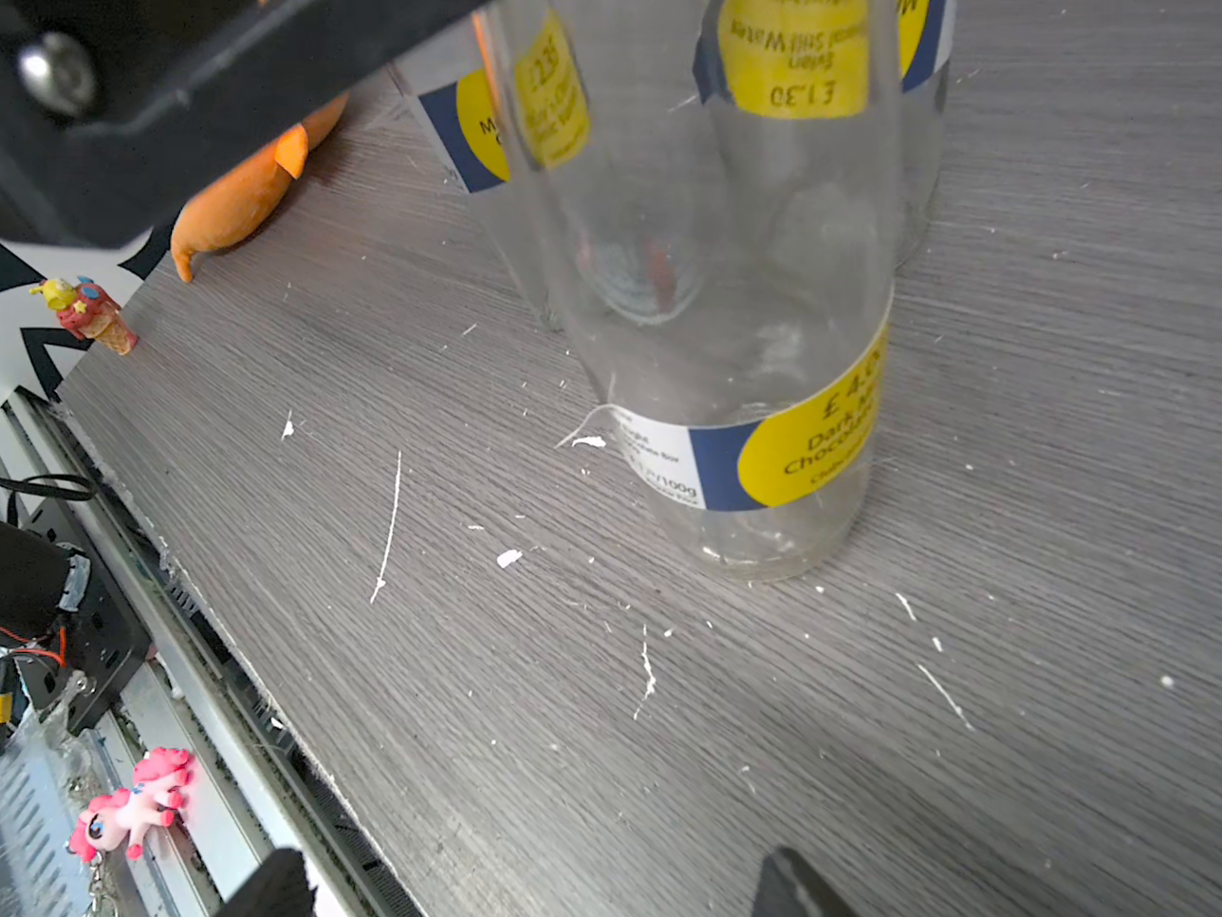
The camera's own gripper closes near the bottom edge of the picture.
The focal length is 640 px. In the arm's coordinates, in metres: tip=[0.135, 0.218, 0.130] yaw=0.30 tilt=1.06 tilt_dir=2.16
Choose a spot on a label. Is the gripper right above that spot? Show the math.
Label: at (780, 447)
Spot straight below the gripper: (727, 893)
Offset right in the picture ≈ 0.042 m
Offset up in the picture ≈ 0.083 m
Picture right, in the arm's axes = (cos(yaw), sin(yaw)) = (cos(0.30), sin(0.30)) = (0.955, 0.296)
Picture up, in the arm's axes = (-sin(yaw), cos(yaw)) = (-0.296, 0.955)
Move = offset right × picture right + offset up × picture up = 0.042 × (0.955, 0.296) + 0.083 × (-0.296, 0.955) = (0.016, 0.092) m
Goal = tip + move = (0.135, 0.218) + (0.016, 0.092) = (0.151, 0.310) m
Distance to move = √(0.016² + 0.092²) = 0.093 m
Lined up (within 0.02 m)? 0.093 ≥ 0.02, so no
